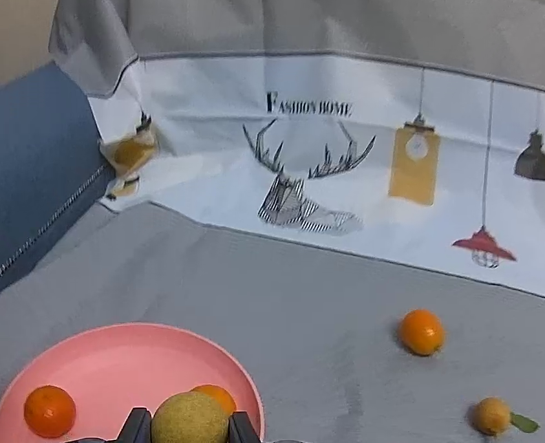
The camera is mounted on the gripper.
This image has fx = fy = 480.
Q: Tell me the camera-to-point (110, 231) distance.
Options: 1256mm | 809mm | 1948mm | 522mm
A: 522mm
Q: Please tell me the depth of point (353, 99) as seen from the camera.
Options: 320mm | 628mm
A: 628mm
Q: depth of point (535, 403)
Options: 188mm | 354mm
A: 354mm
